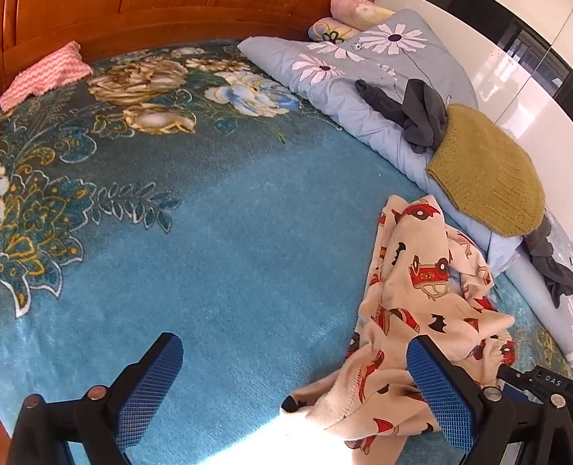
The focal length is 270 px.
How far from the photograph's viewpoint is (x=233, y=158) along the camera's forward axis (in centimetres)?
34.8

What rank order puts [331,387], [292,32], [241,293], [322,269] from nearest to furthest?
1. [331,387]
2. [241,293]
3. [322,269]
4. [292,32]

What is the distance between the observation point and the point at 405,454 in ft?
0.564

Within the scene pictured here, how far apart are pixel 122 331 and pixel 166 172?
19.2 centimetres

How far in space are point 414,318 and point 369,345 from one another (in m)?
0.076

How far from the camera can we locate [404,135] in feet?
1.502

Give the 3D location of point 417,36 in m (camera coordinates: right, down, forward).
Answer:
(0.471, -0.737, 0.723)

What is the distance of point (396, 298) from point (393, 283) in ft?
0.057

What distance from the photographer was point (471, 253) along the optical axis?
355 millimetres

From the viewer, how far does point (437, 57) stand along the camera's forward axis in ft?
2.399

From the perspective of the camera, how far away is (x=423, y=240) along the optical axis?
29.8 centimetres

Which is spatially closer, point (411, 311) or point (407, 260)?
point (411, 311)

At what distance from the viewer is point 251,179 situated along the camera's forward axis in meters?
0.332

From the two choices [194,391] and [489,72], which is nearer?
[194,391]

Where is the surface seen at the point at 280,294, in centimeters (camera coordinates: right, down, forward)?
(-0.6, 5.8, 24.7)

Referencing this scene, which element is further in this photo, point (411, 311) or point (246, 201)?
point (246, 201)

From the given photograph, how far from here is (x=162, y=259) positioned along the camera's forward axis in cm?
22.7

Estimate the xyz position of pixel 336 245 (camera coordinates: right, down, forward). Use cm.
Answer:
(5.7, 1.5, 31.0)

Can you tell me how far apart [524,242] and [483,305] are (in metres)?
0.252

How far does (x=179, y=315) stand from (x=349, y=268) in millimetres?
185

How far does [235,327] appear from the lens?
8.40 inches

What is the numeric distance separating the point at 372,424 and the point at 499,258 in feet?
1.371

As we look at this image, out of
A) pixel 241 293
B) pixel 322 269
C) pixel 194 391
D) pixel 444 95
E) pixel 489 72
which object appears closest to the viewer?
pixel 194 391
